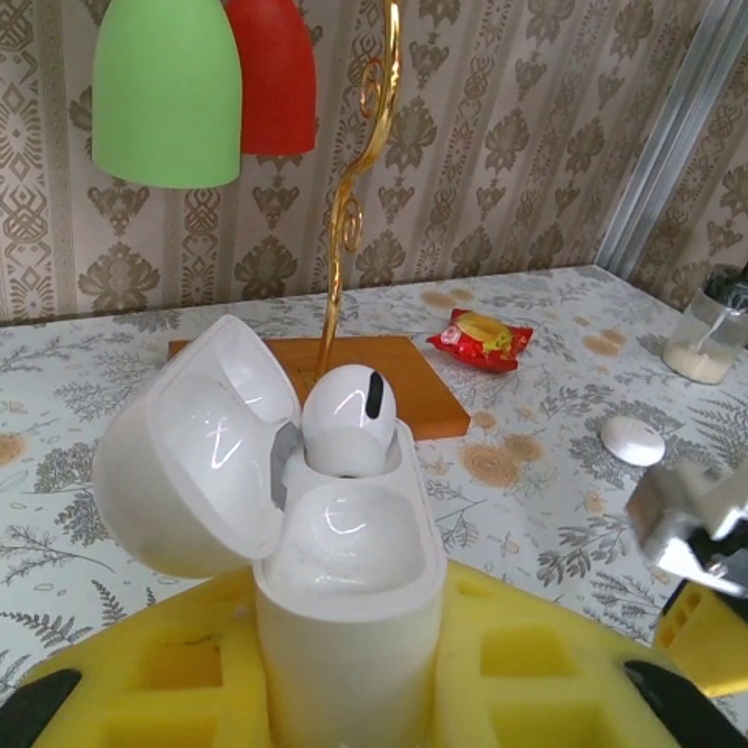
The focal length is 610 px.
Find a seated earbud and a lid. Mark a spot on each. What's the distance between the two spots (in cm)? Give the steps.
Seated earbud: pixel (351, 409), depth ≈ 8.9 cm
Lid: pixel (187, 490), depth ≈ 5.5 cm
Difference across the image ≈ 1.7 cm
Depth difference = 8.9 − 5.5 = 3.4 cm
Distance = √(difference across the image² + depth difference²) = √(1.7² + 3.4²) = 3.8 cm
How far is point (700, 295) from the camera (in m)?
0.612
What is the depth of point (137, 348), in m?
0.489
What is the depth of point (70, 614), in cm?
29.4
